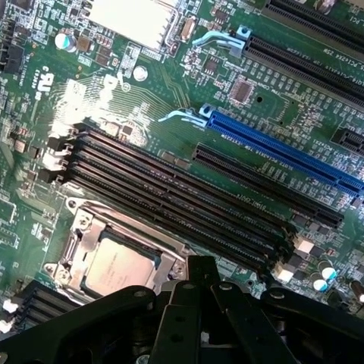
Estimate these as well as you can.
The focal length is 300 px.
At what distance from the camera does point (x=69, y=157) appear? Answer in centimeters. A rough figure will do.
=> 18 cm
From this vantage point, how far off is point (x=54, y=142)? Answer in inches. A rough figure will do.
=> 6 in
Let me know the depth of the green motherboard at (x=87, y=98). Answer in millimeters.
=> 174 mm
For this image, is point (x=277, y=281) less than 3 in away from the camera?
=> no
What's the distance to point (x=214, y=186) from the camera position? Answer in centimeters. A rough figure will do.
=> 18 cm
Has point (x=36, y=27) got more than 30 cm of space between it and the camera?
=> no
